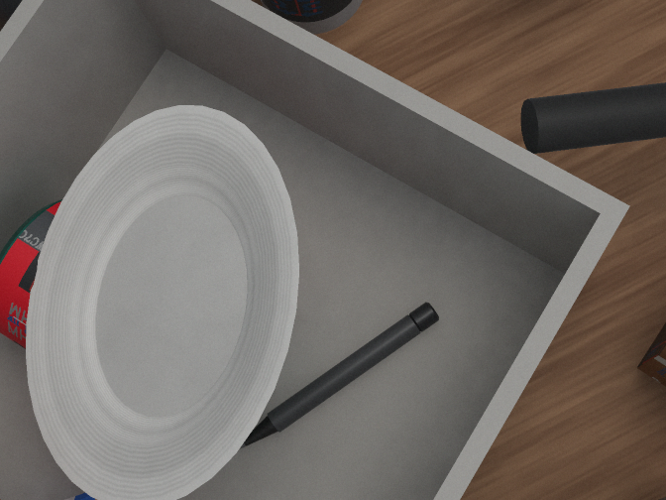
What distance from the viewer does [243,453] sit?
487 mm

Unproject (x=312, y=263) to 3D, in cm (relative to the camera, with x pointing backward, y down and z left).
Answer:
(-50.4, 0.7, 1.0)

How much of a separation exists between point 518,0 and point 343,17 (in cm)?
9.4

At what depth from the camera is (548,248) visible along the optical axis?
1.519 ft

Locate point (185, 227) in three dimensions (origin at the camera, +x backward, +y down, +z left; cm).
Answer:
(-39.9, -0.9, 5.9)

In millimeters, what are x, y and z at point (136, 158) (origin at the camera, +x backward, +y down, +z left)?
(-416, -38, 82)

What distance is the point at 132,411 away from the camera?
0.398 m

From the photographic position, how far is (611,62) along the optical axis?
20.18 inches

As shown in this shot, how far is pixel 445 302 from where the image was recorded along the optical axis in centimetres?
49.2

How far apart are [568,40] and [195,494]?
11.80 inches

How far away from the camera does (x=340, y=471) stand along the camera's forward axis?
18.88 inches

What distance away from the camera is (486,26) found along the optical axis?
525 millimetres

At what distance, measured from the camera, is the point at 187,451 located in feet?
1.191

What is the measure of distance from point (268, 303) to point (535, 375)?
7.21 inches

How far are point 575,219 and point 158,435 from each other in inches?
7.31

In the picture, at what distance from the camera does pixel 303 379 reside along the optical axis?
49.2 centimetres

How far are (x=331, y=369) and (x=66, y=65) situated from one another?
0.622ft

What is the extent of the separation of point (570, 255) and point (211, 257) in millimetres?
169
